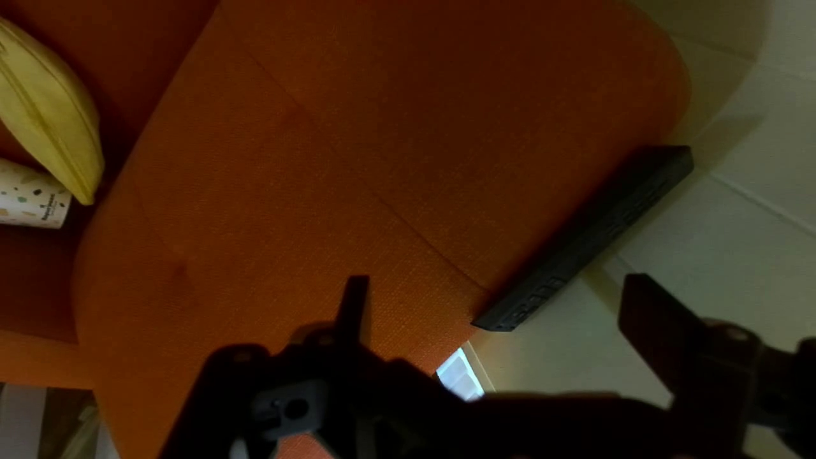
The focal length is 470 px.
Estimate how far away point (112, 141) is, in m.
0.591
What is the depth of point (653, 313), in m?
0.139
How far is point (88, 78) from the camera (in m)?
0.550
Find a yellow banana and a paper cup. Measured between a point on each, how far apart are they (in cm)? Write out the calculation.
Yellow banana: pixel (49, 115), depth ≈ 51.3 cm
Paper cup: pixel (35, 198), depth ≈ 55.3 cm
Gap in the image plane ≈ 10.0 cm
Depth gap = 55.3 - 51.3 = 4.0 cm
Total distance = √(gap in the image plane² + depth gap²) = √(10.0² + 4.0²) = 10.8 cm
